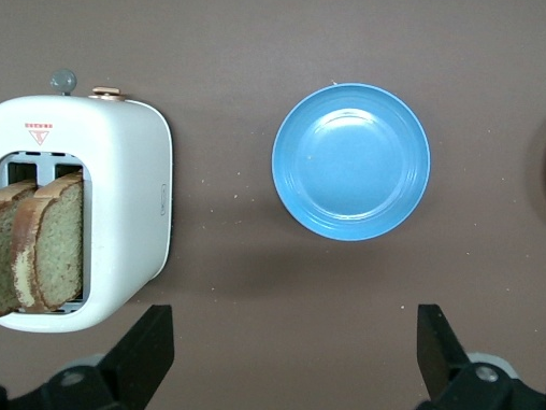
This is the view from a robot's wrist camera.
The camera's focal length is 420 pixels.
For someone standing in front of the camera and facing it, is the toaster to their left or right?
right
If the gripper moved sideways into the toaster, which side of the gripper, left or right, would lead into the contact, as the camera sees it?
left
